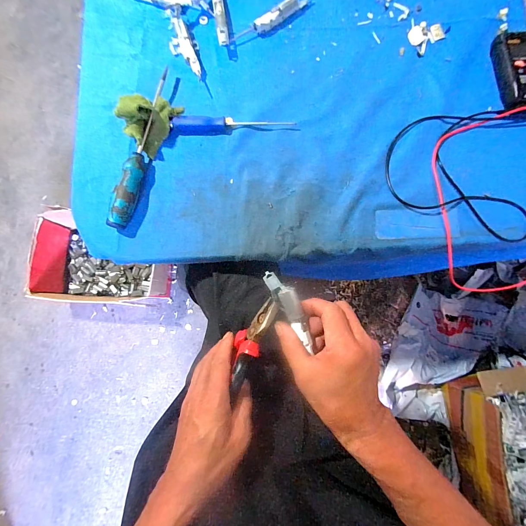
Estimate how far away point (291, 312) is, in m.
0.301
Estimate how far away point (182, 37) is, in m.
0.418
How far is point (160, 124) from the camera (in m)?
0.363
